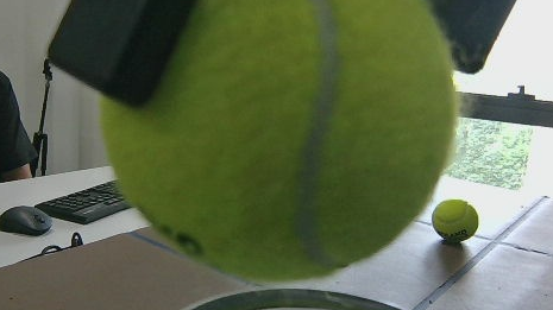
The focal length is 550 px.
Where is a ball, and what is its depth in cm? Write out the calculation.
Position in the image: (286, 147)
Edges: (183, 31), (419, 211)
Size in the image = √((419 − 183)² + (211 − 31)²) = 297 px
Actual size ≈ 7.4 cm
Distance = focal length × actual size / size in the image = 550 × 7.4 / 297 = 13.7 cm
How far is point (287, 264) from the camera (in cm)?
14.4
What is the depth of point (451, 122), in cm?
13.7
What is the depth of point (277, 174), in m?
0.13
